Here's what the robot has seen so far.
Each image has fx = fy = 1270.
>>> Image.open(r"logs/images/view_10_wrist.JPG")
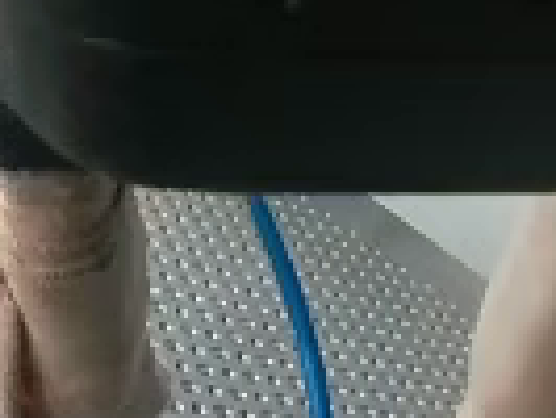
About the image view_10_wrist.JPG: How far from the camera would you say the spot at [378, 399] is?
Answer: 69.7 centimetres
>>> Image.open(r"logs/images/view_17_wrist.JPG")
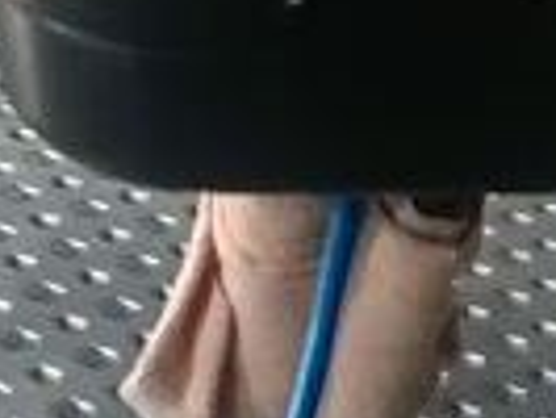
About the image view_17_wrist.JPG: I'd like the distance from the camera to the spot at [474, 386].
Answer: 31.8 centimetres
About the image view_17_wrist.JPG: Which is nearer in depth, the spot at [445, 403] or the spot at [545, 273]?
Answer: the spot at [445, 403]
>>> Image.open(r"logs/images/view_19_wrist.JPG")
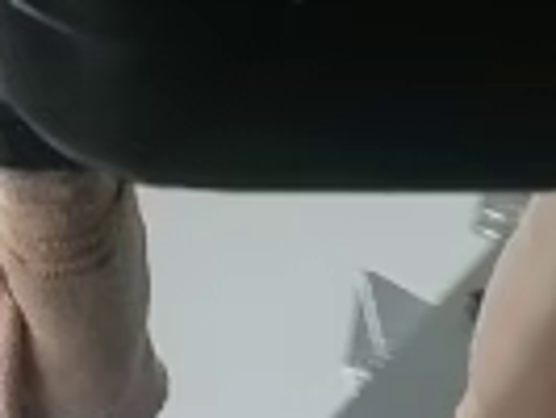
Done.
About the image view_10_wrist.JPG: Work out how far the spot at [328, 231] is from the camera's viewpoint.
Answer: 81.8 centimetres
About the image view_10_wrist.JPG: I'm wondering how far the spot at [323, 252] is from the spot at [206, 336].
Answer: 15.8 centimetres
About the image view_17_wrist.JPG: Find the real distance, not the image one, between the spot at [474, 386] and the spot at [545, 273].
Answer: 5.9 centimetres
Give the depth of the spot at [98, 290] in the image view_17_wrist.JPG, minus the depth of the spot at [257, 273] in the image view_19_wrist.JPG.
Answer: -11.2 centimetres
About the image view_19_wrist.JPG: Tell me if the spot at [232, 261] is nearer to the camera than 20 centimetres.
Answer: nope
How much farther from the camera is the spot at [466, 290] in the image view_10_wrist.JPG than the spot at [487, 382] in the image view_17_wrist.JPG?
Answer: 53.7 centimetres
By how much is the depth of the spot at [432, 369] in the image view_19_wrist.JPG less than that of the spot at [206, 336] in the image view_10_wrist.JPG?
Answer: 27.7 centimetres
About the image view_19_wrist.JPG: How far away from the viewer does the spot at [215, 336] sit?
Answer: 41.3 centimetres
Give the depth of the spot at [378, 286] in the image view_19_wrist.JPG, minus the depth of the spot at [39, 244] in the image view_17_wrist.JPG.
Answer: 8.5 centimetres
